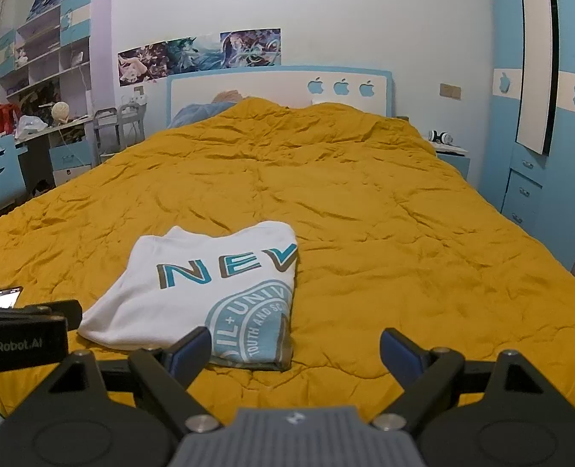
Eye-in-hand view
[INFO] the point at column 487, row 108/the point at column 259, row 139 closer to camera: The point at column 259, row 139.
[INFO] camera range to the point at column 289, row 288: 0.39 m.
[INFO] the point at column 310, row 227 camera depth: 0.64 m.
